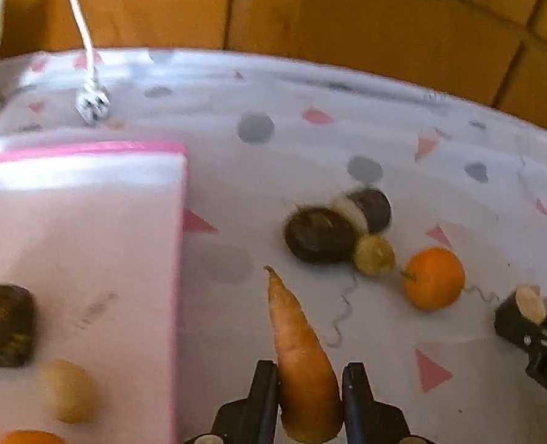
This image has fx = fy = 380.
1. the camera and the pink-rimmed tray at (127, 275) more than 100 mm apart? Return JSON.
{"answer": true}
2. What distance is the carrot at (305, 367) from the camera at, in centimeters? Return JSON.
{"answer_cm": 10.4}
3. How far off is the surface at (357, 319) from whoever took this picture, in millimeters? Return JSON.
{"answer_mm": 201}
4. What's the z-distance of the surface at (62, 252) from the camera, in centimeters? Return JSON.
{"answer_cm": 19.9}
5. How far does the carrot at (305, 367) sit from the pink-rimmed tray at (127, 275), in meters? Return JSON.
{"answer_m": 0.126}
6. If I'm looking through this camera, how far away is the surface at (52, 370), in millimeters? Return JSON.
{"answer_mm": 128}
